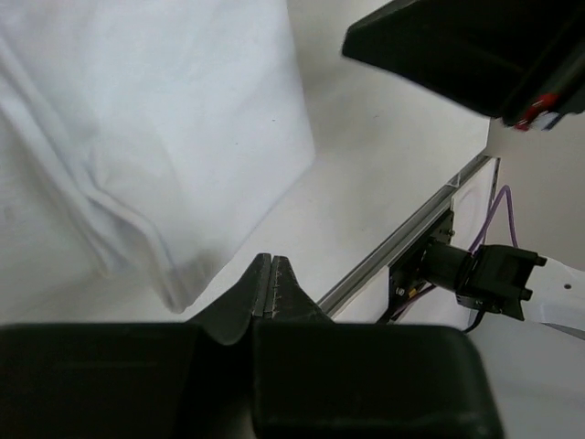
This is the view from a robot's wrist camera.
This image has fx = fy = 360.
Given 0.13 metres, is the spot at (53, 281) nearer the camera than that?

No.

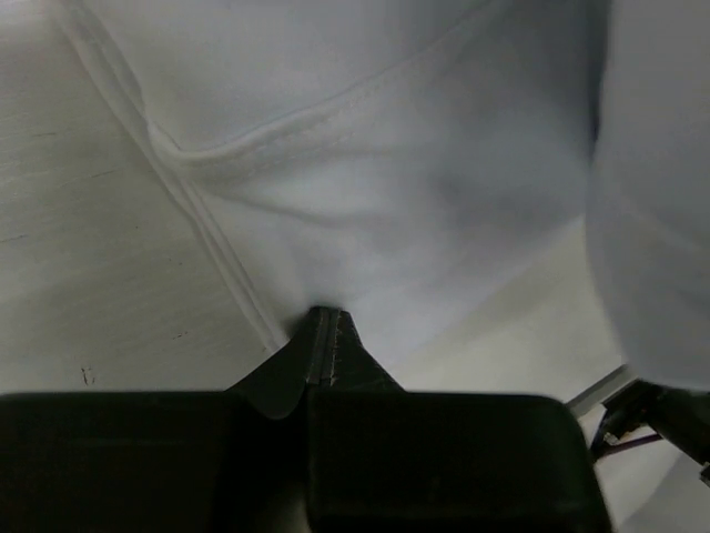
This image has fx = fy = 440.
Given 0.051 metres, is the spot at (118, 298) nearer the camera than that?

No.

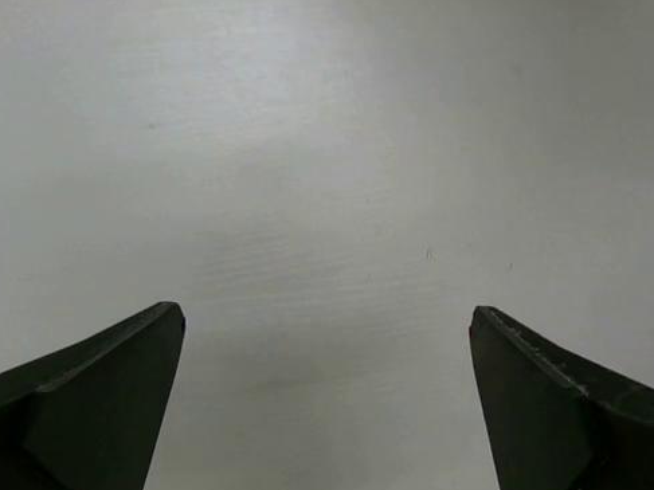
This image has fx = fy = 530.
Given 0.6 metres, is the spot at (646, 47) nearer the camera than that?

Yes.

